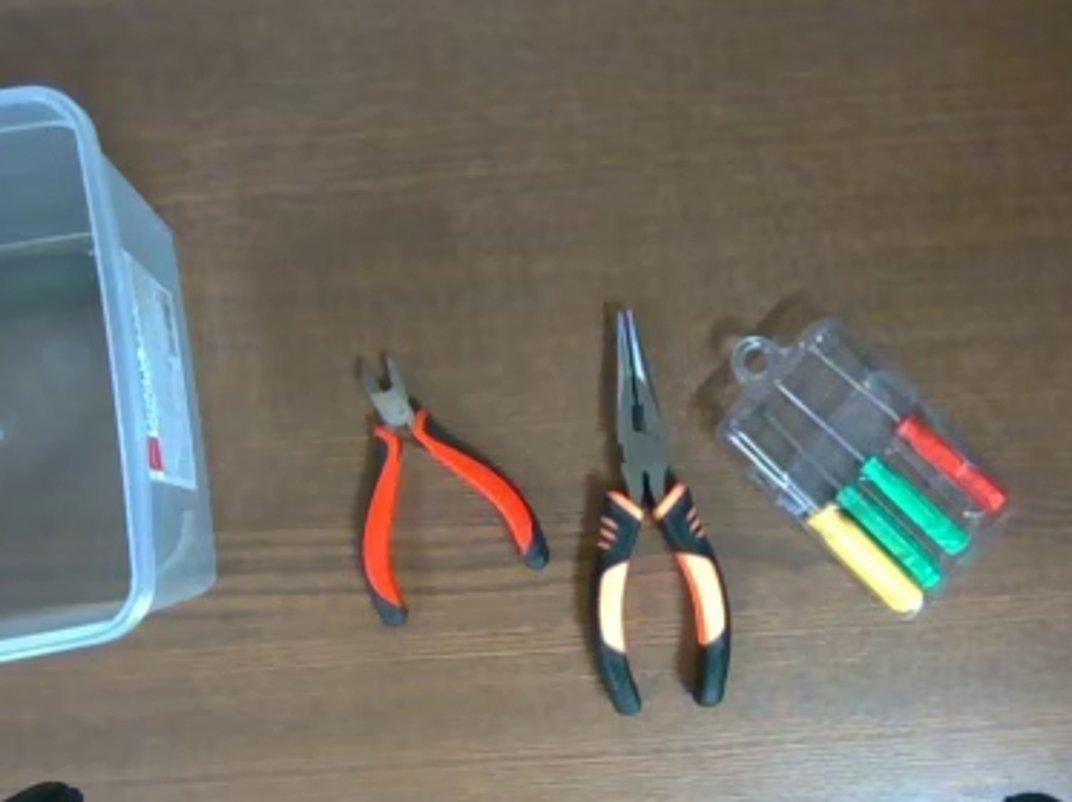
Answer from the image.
Question: Tell me how far into the scene the screwdriver pack at [866, 467] sits, measured from the camera.
a. 83.1 centimetres
b. 176.1 centimetres
c. 18.5 centimetres
d. 39.2 centimetres
Answer: d

Question: real length of the screwdriver pack at [866, 467]?
a. 27.7 centimetres
b. 3.1 centimetres
c. 13.3 centimetres
d. 6.4 centimetres
Answer: c

Question: Teleop here, how wide is the screwdriver pack at [866, 467] so I can set the jaws?
a. 7.7 centimetres
b. 2.0 centimetres
c. 3.9 centimetres
d. 1.0 centimetres
Answer: a

Question: Distance between the screwdriver pack at [866, 467] and the pliers at [406, 415] please
a. 32.0 centimetres
b. 19.5 centimetres
Answer: b

Question: what depth is the pliers at [406, 415] at
a. 57.2 centimetres
b. 39.4 centimetres
Answer: b

